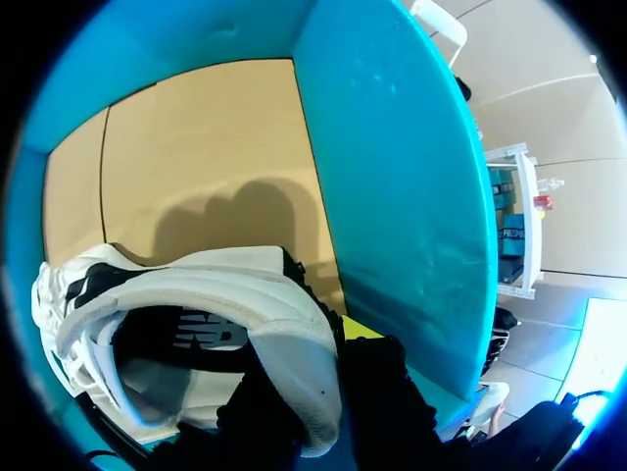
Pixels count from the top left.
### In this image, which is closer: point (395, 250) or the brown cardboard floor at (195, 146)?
point (395, 250)

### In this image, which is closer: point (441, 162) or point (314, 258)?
point (441, 162)

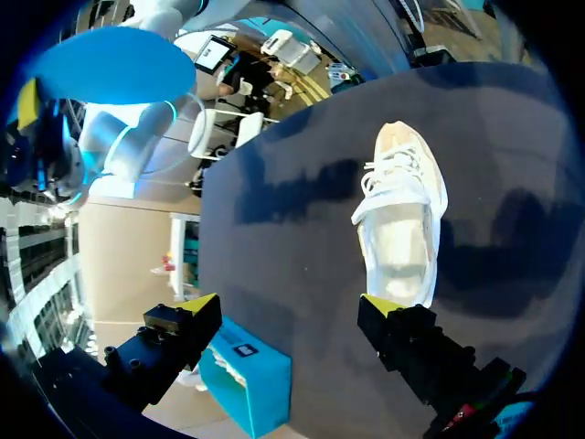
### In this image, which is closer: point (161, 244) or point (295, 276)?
point (295, 276)

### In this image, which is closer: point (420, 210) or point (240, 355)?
point (420, 210)

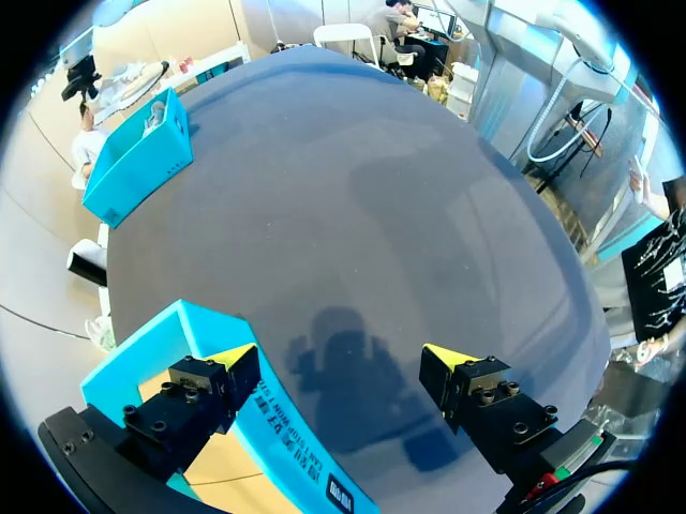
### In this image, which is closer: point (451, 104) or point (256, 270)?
point (256, 270)

